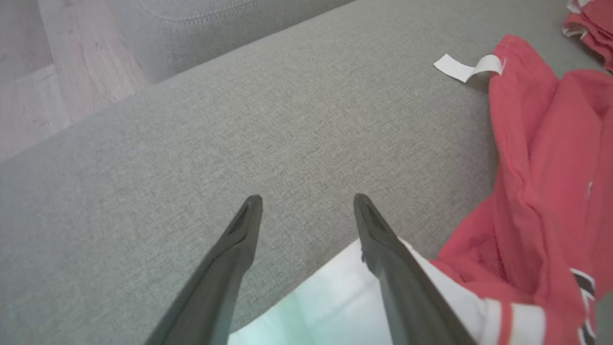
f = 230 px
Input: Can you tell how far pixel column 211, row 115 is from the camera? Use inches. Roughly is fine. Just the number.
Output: 8
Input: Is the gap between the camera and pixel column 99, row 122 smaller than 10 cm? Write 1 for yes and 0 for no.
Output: 0
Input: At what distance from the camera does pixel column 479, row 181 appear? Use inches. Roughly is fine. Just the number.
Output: 7
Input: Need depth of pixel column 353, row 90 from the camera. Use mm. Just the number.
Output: 210
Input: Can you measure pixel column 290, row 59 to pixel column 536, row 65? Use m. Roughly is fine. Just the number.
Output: 0.23
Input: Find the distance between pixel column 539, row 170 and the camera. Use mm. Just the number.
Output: 149
